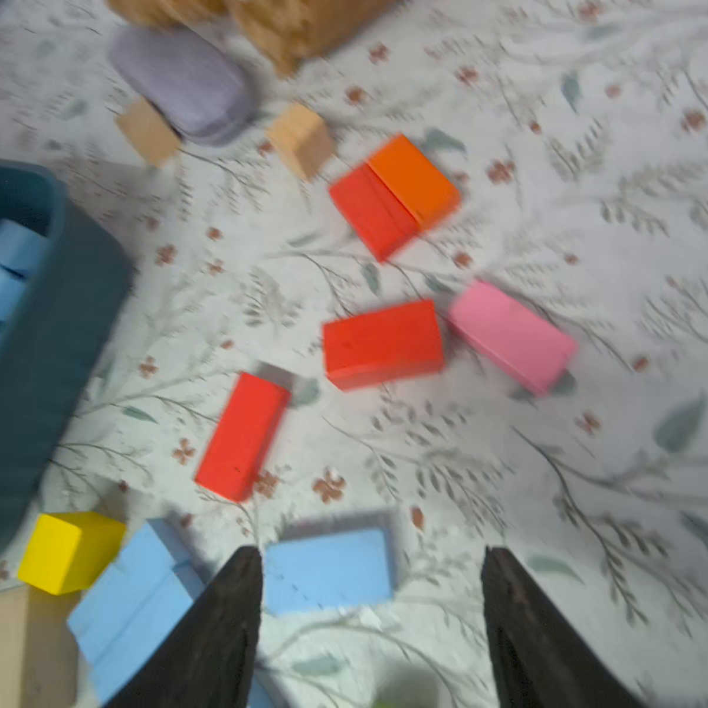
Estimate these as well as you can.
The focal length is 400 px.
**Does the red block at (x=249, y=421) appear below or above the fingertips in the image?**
above

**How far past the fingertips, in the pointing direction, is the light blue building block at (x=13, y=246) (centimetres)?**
about 21.2 cm

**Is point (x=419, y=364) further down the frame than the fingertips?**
no

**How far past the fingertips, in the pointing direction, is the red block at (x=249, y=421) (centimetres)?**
about 11.2 cm

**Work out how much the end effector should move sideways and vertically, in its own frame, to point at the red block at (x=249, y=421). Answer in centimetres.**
6.8 cm left; 4.2 cm down

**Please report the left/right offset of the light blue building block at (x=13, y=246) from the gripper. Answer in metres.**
0.255 m left

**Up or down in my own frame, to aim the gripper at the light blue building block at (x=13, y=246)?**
up

